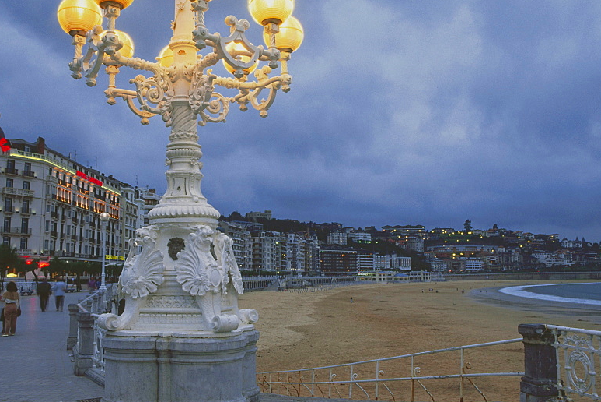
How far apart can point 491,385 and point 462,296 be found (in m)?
55.6

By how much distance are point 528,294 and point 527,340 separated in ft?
227

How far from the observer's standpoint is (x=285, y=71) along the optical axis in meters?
6.47

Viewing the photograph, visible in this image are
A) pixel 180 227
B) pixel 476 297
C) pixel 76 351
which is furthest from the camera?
pixel 476 297

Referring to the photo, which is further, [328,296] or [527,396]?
[328,296]

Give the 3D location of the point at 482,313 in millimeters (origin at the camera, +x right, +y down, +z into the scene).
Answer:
(12847, 7938, 37376)

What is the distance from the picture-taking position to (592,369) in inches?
213

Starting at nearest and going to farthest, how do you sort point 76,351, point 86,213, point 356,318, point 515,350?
point 76,351
point 515,350
point 356,318
point 86,213

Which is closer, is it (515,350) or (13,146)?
(515,350)

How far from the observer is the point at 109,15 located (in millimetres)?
5464

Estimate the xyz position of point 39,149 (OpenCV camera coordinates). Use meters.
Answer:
(-33.42, -6.61, 66.60)

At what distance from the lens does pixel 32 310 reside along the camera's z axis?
2416 centimetres

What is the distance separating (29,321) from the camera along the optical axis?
18335 mm

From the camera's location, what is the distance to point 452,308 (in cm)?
4252

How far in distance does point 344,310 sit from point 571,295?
125ft

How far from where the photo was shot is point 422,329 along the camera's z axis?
87.0 feet

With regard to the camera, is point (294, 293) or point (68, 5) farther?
point (294, 293)

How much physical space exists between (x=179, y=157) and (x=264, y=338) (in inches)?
731

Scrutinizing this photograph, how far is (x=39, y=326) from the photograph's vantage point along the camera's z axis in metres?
16.7

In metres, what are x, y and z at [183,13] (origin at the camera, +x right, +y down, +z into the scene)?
(-1.37, -2.19, 6.13)

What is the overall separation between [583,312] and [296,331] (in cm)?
2386

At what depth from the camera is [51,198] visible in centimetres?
6392

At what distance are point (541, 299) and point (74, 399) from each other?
2283 inches
